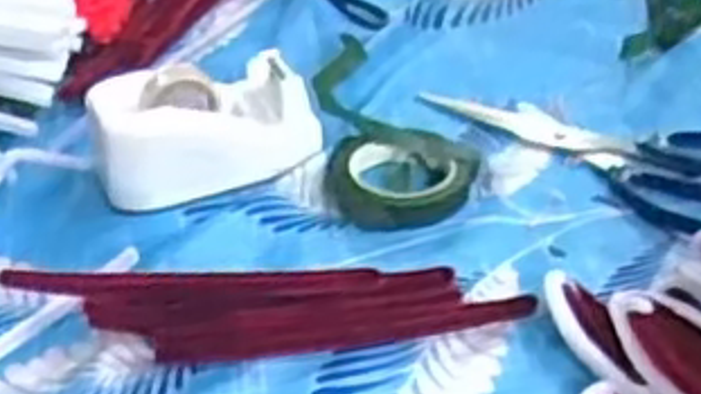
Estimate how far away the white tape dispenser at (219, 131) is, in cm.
58.1
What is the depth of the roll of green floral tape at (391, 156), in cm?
59.3
